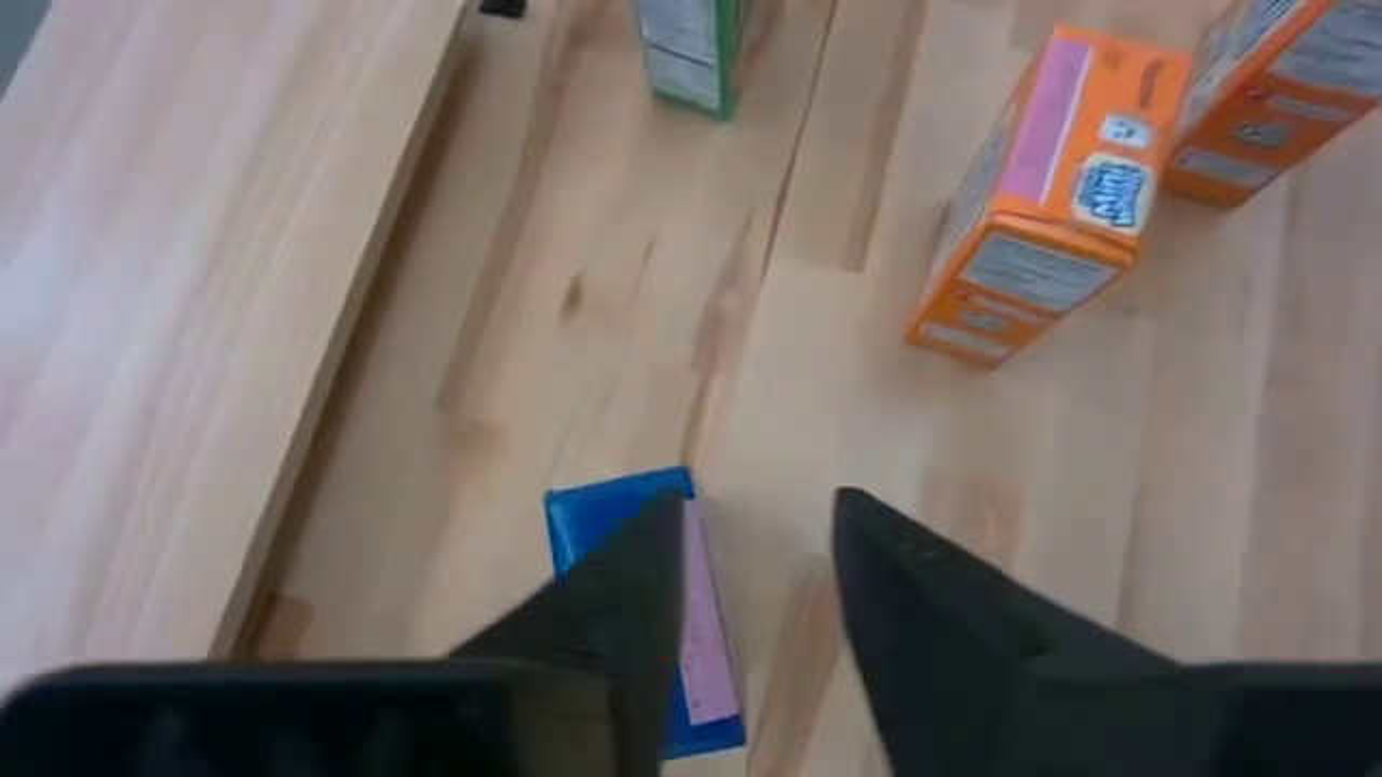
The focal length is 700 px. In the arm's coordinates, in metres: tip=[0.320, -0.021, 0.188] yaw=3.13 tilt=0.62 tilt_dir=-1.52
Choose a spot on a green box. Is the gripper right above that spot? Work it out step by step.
Green box: at (702, 57)
Going straight down, the gripper lands at: (743, 561)
Gap right in the image ≈ -0.015 m
Gap up in the image ≈ 0.209 m
Image right, in the arm's axes = (cos(yaw), sin(yaw)) = (cos(3.13), sin(3.13)) = (-1.000, 0.012)
Image up, in the arm's axes = (-sin(yaw), cos(yaw)) = (-0.012, -1.000)
Move = gap right × image right + gap up × image up = -0.015 × (-1.000, 0.012) + 0.209 × (-0.012, -1.000) = (0.012, -0.209) m
New position = tip + move = (0.320, -0.021) + (0.012, -0.209) = (0.332, -0.230) m
Distance to move = √(0.012² + (-0.209)²) = 0.209 m
Lined up (within 0.02 m)? 0.209 ≥ 0.02, so no
